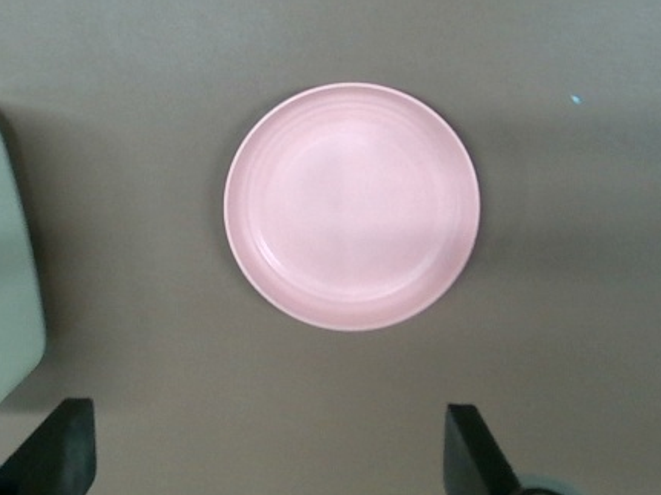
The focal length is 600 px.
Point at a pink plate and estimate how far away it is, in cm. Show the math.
Location: (353, 201)
Edges: (263, 118), (440, 295)
Span in pixels = √((440 − 263)² + (295 − 118)²) = 250 px
Physical span ≈ 20.1 cm
Distance from the camera = focal length × physical span / span in pixels = 600 × 20.1 / 250 = 48.2 cm
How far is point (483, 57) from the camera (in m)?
0.454
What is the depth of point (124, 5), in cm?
45.9
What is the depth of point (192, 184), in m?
0.491
